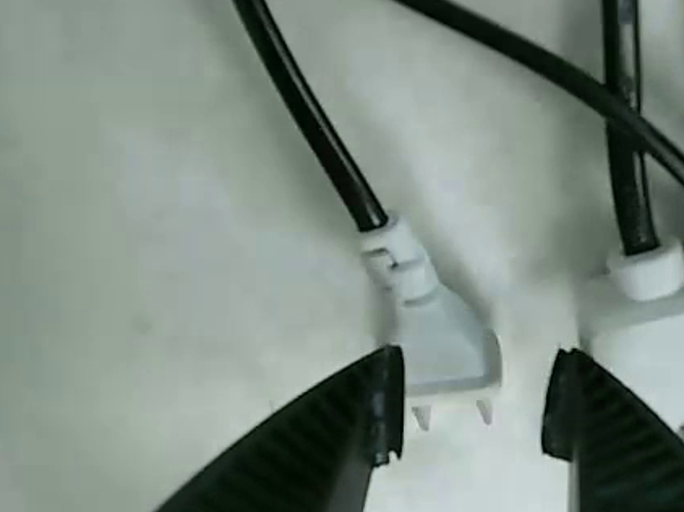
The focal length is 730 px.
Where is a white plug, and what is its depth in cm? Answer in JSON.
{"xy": [454, 357], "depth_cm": 13.3}
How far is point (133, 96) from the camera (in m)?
0.121
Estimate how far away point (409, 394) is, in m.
0.136
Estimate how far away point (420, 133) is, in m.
0.121
